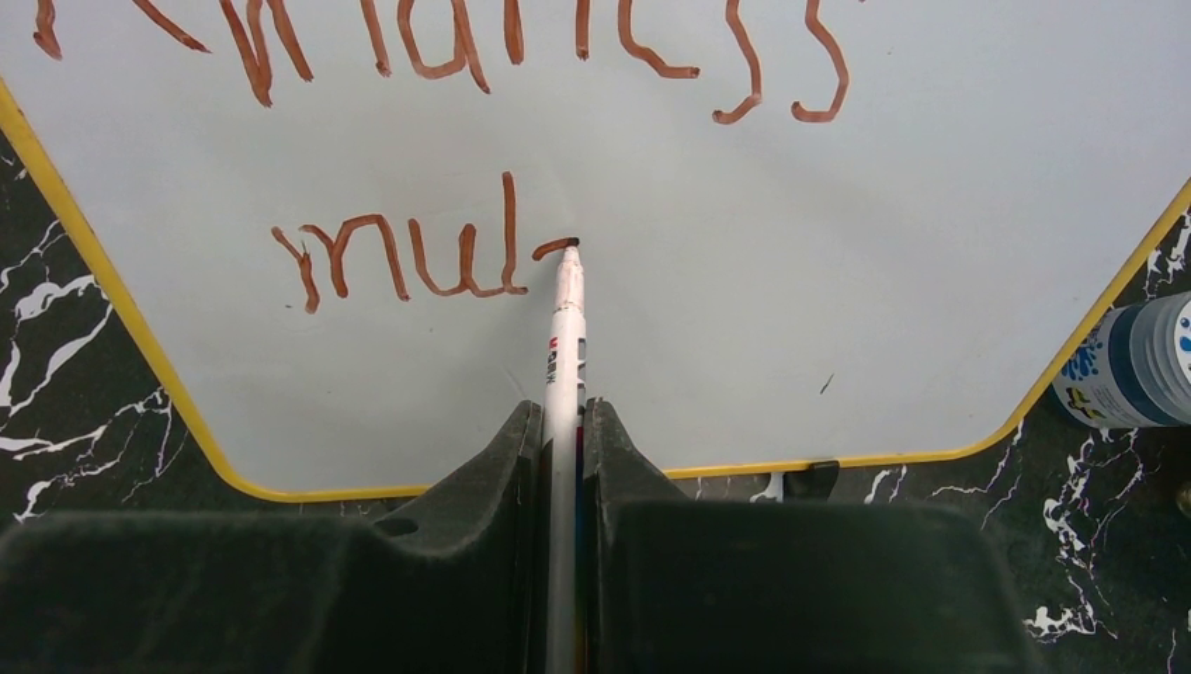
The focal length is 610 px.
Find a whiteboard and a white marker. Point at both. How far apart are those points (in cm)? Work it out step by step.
Whiteboard: at (861, 238), depth ≈ 20.1 cm
White marker: at (568, 323), depth ≈ 16.0 cm
Difference across the image ≈ 10.0 cm
Depth difference = 20.1 − 16.0 = 4.1 cm
Straight-line distance = √(difference across the image² + depth difference²) = √(10.0² + 4.1²) = 10.8 cm
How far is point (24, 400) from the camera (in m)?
0.268
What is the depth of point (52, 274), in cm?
27.9
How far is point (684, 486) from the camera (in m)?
0.303
